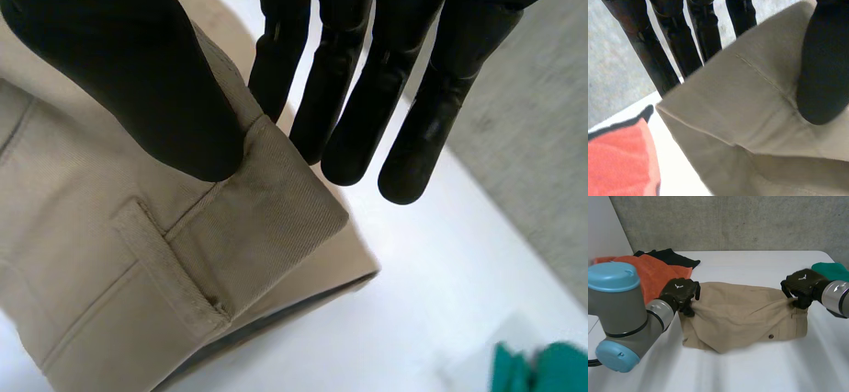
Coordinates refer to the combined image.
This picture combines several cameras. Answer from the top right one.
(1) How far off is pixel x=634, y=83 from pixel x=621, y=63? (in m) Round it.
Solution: 0.07 meters or so.
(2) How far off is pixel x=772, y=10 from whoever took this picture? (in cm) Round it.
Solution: The camera is 82 centimeters from pixel x=772, y=10.
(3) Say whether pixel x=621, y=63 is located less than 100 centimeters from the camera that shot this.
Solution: Yep
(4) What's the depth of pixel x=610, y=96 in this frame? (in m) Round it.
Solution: About 0.64 meters from the camera.
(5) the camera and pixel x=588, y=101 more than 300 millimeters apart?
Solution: Yep
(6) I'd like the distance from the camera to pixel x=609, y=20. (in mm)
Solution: 599 millimeters.
